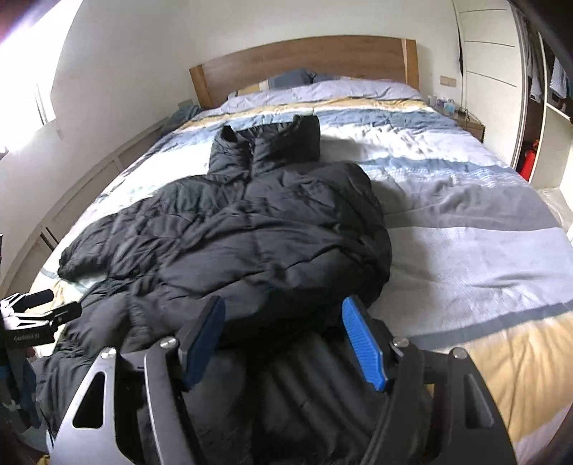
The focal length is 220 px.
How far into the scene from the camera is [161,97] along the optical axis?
1562 millimetres

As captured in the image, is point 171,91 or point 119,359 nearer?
point 119,359

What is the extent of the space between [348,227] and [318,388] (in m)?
0.16

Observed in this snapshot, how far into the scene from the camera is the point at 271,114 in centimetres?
102.3

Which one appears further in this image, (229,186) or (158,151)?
(158,151)

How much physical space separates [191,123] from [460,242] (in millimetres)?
1640

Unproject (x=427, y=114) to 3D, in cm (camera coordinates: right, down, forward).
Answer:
(70.0, -61.8, 76.9)

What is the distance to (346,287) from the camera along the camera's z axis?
0.20 metres

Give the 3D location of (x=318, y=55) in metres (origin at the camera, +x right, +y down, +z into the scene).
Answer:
(0.265, -1.388, 1.197)

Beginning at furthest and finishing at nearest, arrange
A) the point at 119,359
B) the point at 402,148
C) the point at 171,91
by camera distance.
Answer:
the point at 171,91
the point at 402,148
the point at 119,359

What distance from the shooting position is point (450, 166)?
420mm

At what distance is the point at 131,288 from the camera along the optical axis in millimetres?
245

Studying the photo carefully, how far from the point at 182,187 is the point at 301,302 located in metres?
0.39

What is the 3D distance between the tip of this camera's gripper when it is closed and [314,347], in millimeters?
82

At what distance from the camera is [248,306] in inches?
7.12

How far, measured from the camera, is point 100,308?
0.723ft

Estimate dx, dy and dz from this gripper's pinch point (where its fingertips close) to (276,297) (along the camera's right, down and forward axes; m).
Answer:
(-0.007, 0.012, 0.058)

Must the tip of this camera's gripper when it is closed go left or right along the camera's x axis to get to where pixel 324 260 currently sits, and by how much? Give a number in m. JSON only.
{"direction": "right", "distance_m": 0.037}

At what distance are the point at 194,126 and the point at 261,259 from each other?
55.01 inches

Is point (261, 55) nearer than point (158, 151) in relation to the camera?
No

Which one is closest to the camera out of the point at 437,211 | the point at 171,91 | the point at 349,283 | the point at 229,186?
the point at 349,283

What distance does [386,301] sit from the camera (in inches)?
9.45

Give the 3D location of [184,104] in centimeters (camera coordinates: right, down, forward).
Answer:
(-92.8, -127.4, 162.1)

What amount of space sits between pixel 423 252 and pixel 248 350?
0.872ft

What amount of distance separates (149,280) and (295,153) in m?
0.39

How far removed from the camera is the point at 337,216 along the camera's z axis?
0.23 m

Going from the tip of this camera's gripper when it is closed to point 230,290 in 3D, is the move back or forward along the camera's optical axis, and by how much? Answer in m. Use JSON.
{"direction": "forward", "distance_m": 0.066}
